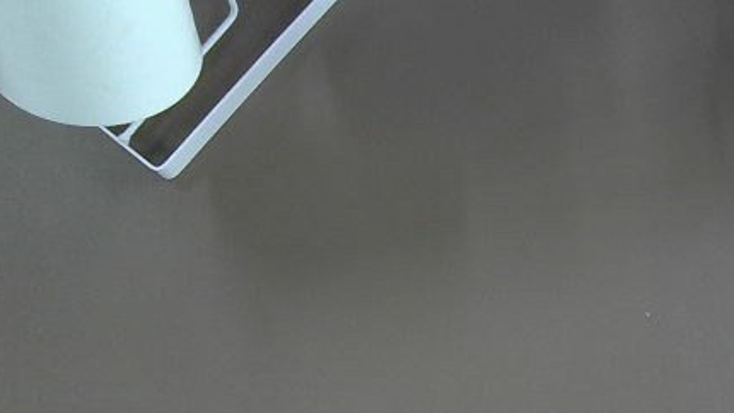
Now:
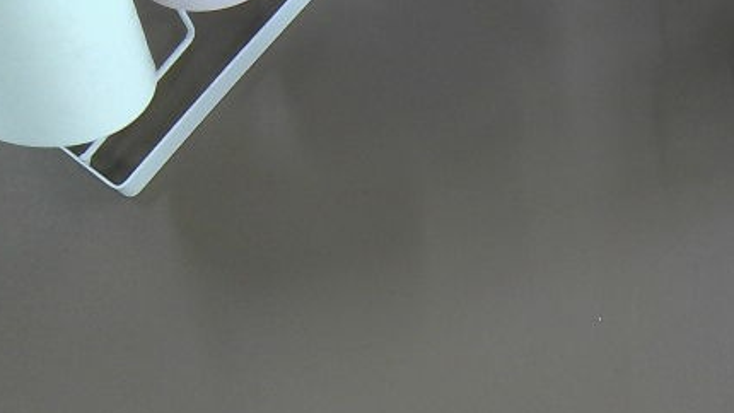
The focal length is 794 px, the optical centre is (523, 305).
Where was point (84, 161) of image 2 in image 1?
[123, 141]
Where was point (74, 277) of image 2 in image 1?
[112, 260]
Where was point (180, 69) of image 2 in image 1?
[222, 47]
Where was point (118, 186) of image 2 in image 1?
[157, 168]
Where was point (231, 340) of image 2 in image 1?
[271, 328]
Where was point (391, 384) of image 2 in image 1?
[434, 377]
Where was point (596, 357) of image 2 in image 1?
[645, 354]
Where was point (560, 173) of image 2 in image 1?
[611, 162]
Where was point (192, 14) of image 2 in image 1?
out of view
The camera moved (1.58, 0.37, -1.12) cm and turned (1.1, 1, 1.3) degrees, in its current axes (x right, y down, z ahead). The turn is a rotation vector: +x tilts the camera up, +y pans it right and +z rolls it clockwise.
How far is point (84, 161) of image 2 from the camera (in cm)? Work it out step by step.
In image 1: (123, 141)
Lens distortion: small
With the camera's turn undone = (123, 141) rotated by (-1.1, -1, -1.3) degrees = (104, 165)
Disparity in x = 104 - 84 = 20 px
Pixels from centre = 104 - 523 = -419 px
Depth = (focal length * move right - pixels from centre * move ahead) / disparity = (794 * 1.58 - (-419) * (-1.12)) / 20 = (1254.52 - 469.28) / 20 = 785.24 / 20 = 39.3 cm
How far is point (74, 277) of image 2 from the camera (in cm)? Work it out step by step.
In image 1: (112, 260)
Lens distortion: small
With the camera's turn undone = (112, 260) rotated by (-1.1, -1, -1.3) degrees = (94, 285)
Disparity in x = 94 - 74 = 20 px
Pixels from centre = 94 - 523 = -429 px
Depth = (focal length * move right - pixels from centre * move ahead) / disparity = (794 * 1.58 - (-429) * (-1.12)) / 20 = (1254.52 - 480.48) / 20 = 774.04 / 20 = 38.7 cm
